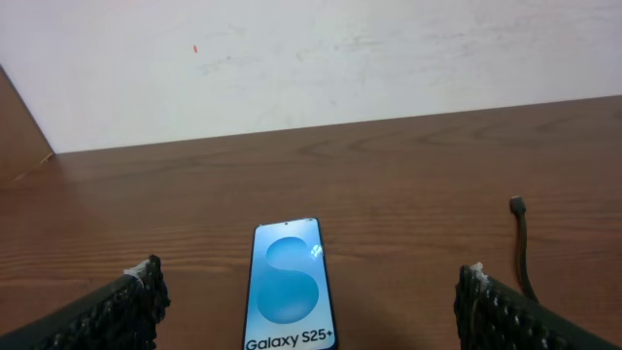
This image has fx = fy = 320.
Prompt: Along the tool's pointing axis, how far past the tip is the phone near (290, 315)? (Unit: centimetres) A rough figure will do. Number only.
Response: 11

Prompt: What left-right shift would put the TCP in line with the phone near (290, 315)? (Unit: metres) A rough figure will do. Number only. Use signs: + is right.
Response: -0.02

